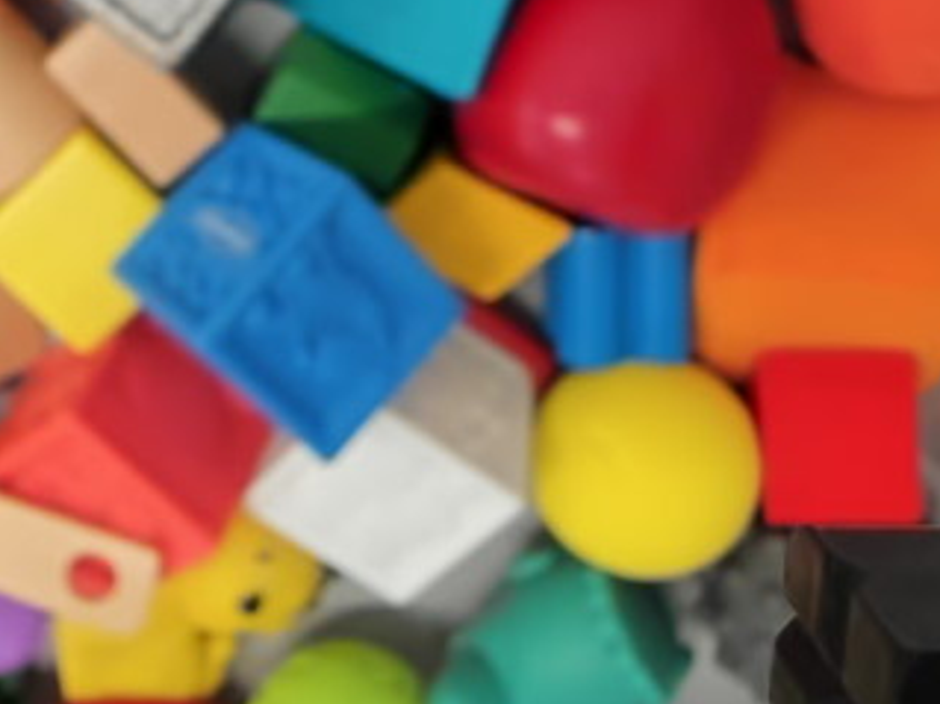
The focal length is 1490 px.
Input: Should a person facing the camera turn left to look at the yellow ball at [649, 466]?
Options: yes | no
Output: yes
Input: If this photo were flipped top to bottom, which half would the yellow ball appear in, right or left?
Options: left | right
Output: right
